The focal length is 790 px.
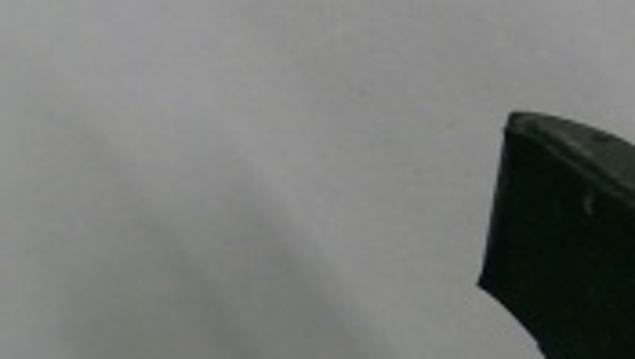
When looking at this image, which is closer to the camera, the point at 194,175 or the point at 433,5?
the point at 194,175

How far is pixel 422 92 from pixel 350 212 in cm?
2.9

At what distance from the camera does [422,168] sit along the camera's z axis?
0.509 feet

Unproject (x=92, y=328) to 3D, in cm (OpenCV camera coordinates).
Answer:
(-3.7, 2.5, 12.8)

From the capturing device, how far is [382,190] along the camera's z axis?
15.1 centimetres

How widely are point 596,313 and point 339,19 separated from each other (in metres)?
0.086

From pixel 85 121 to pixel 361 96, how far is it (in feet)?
0.173

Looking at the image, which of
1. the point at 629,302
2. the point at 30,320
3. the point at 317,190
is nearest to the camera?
the point at 629,302

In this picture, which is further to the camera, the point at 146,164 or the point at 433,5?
the point at 433,5

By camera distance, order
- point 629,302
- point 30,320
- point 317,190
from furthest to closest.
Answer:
point 317,190 → point 30,320 → point 629,302

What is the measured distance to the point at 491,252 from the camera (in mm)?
103

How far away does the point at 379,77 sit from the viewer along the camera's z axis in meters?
0.157

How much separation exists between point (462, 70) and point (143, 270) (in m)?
0.075

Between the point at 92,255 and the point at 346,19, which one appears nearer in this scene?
the point at 92,255

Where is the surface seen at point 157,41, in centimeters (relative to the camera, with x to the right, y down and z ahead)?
(-3.0, -2.6, 14.4)

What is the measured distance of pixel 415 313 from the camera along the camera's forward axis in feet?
0.484

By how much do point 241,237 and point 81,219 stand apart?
0.093 ft

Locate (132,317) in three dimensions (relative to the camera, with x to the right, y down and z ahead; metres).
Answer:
(-0.031, 0.023, 0.131)

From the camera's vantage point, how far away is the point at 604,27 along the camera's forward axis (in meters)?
0.176

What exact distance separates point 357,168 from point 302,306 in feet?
0.091

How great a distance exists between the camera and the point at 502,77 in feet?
0.543

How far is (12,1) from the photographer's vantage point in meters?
0.137

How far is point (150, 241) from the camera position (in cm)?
13.5
